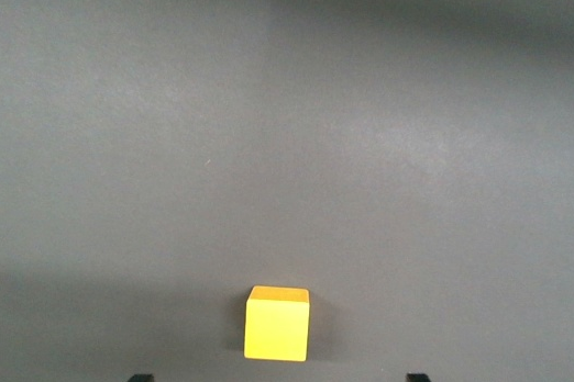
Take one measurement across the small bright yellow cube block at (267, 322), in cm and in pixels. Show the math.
True size ≈ 5.0 cm
Edge pixels: (245, 321), (308, 325)
Apparent size = √((308 − 245)² + (325 − 321)²) = 63 px
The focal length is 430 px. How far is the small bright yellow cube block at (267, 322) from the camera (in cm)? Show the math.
Distance from the camera = focal length × true size / apparent size = 430 × 5.0 / 63 = 34.1 cm
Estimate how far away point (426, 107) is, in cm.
37.4
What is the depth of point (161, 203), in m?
0.378
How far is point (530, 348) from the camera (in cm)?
39.6
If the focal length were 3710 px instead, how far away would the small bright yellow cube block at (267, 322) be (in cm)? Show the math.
Distance from the camera = focal length × true size / apparent size = 3710 × 5.0 / 63 = 294.4 cm
